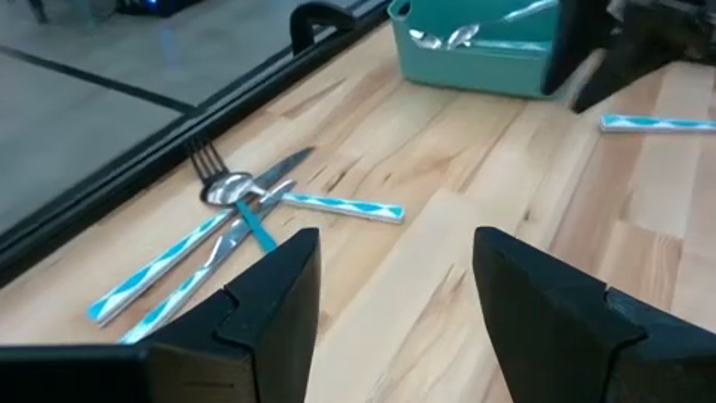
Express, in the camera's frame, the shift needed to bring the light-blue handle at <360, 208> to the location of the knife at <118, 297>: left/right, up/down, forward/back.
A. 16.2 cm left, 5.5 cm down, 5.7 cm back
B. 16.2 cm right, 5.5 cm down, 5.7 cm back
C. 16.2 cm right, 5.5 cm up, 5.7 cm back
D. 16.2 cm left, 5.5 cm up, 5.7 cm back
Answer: A
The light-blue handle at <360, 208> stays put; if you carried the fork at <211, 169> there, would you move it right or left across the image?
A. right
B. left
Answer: A
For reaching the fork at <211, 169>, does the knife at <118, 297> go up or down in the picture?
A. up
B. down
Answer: A
